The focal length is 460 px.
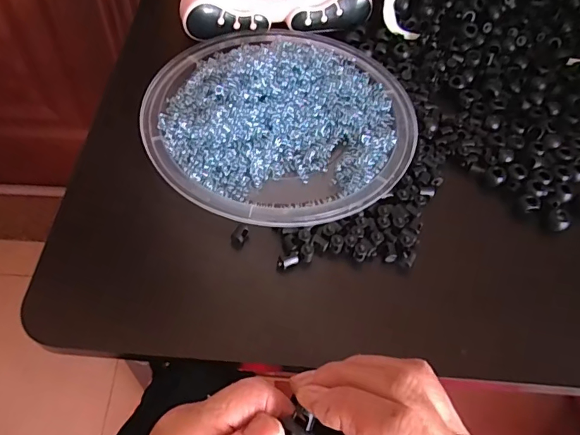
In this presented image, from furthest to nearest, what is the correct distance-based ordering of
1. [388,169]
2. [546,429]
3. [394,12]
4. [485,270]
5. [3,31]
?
[546,429] → [3,31] → [485,270] → [394,12] → [388,169]

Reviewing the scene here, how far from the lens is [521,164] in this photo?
1.321ft

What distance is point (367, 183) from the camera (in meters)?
0.374

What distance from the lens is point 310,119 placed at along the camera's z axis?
404 mm

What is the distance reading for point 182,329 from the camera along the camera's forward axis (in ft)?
1.918

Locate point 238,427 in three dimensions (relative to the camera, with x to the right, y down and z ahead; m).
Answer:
(-0.022, 0.089, 0.194)

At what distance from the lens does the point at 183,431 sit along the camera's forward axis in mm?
185

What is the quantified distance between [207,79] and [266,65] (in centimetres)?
5.4

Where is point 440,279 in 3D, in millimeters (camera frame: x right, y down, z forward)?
(184, 77, 580)

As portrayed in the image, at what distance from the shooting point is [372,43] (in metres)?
0.484

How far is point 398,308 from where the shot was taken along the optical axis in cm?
59.5

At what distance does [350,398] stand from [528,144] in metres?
0.326

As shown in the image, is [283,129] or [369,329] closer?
[283,129]

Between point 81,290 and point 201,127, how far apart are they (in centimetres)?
26.0

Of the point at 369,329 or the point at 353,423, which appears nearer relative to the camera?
the point at 353,423

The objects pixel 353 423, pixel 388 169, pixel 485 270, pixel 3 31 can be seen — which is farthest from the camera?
pixel 3 31

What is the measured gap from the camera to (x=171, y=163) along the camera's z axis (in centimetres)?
36.9

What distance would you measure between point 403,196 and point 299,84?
0.444ft

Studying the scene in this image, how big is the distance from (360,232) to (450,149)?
0.424 feet

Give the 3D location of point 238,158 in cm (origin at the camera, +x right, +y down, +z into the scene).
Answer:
(-4.3, -4.9, 38.0)

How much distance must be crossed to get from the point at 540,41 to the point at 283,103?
27.7 centimetres

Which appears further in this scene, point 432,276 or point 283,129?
point 432,276

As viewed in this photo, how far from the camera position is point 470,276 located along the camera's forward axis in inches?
22.19
